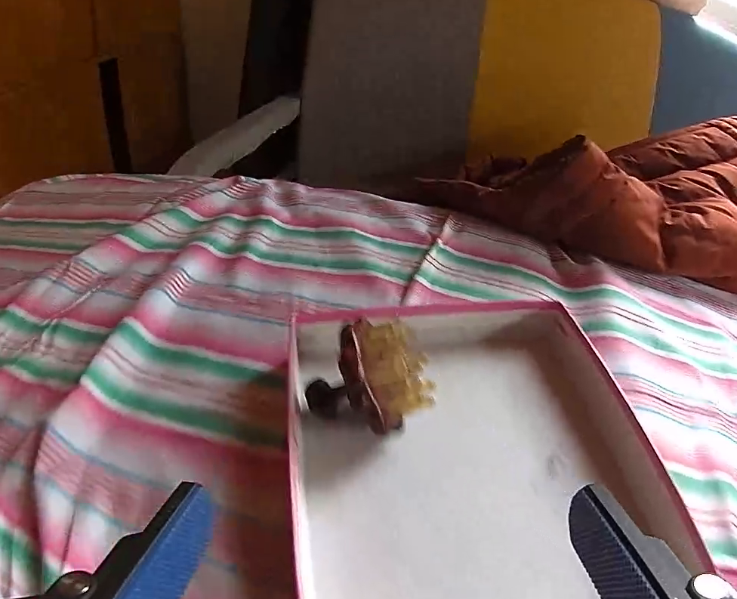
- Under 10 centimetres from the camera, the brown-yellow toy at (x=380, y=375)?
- No
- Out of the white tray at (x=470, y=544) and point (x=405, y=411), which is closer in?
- Of point (x=405, y=411) and the white tray at (x=470, y=544), the one nearer the lens is the white tray at (x=470, y=544).
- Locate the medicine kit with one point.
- No medicine kit in view, so I can't say.
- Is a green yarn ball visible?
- No
